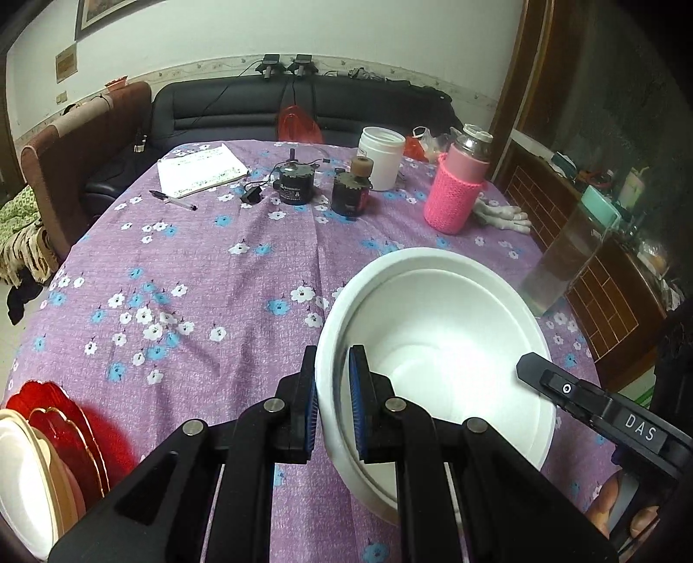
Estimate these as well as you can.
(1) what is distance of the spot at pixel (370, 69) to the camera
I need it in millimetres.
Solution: 1189
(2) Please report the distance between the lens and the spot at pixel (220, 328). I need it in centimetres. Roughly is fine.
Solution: 26
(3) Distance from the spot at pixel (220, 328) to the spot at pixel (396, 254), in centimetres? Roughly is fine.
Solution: 20
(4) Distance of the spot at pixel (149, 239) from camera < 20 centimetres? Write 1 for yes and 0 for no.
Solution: 0
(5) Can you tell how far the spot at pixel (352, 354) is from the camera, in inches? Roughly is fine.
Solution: 4
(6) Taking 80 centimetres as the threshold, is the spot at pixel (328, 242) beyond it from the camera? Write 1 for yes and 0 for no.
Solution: 0
